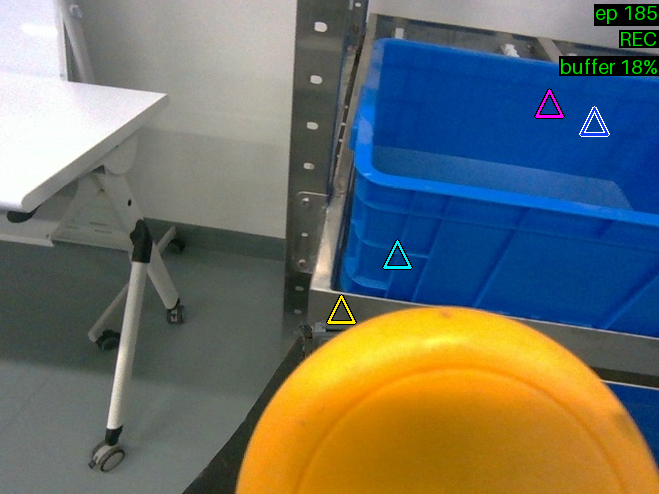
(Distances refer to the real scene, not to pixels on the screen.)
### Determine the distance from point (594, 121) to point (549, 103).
approx 7.2cm

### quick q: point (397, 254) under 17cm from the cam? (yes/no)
No.

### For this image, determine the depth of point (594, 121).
It's roughly 57.5cm from the lens.

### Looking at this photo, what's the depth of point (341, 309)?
I'd estimate 43.1cm.

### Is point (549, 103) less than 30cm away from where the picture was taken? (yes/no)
No.

